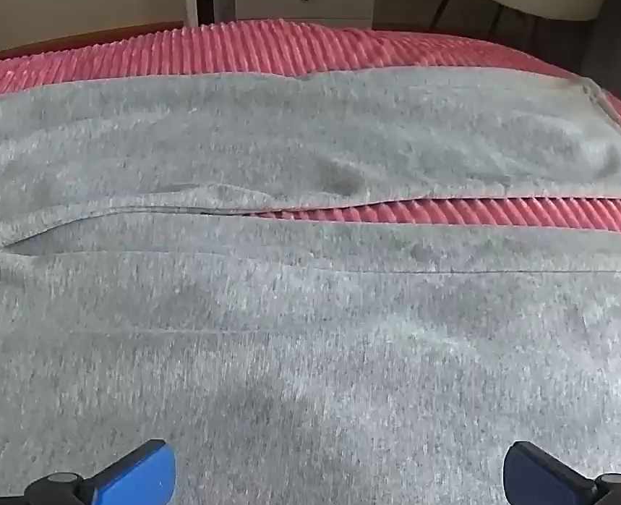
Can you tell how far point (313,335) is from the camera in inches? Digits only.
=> 11.5
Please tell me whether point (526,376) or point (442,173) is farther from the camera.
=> point (442,173)
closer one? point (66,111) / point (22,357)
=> point (22,357)
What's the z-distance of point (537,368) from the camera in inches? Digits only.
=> 10.8
